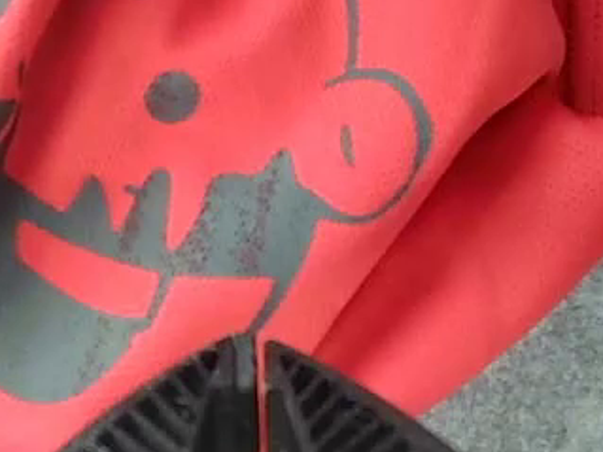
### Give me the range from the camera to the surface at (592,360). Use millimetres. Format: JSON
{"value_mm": 212}

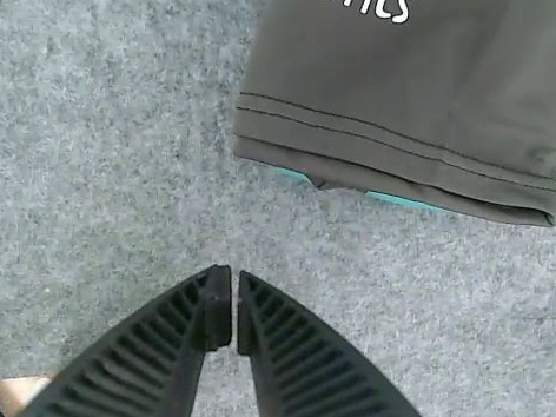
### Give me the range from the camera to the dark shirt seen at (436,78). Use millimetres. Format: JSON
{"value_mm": 228}

